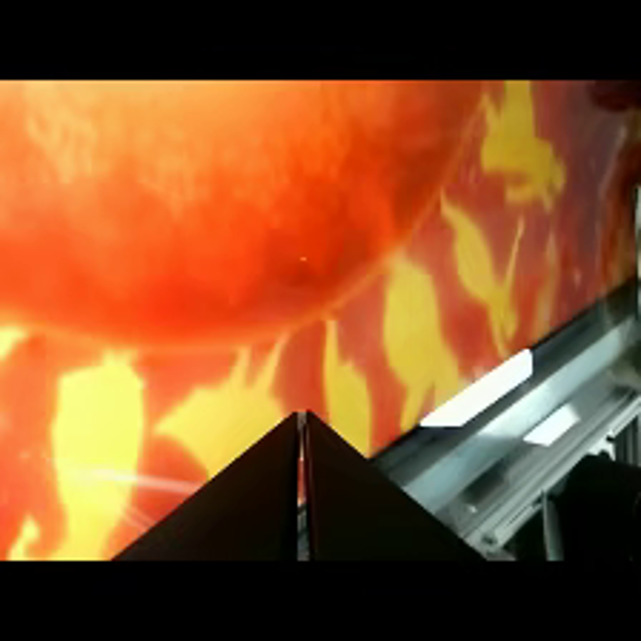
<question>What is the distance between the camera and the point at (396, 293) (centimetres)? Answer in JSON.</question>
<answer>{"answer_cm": 52.8}</answer>
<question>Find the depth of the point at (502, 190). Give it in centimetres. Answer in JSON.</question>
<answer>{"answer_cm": 59.2}</answer>
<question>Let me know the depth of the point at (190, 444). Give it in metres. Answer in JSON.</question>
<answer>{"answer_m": 0.428}</answer>
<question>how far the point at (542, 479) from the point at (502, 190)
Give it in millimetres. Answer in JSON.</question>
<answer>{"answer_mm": 300}</answer>
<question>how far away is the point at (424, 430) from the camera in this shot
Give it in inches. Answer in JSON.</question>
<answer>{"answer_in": 23.4}</answer>
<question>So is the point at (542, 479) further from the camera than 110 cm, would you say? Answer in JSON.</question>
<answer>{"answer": false}</answer>
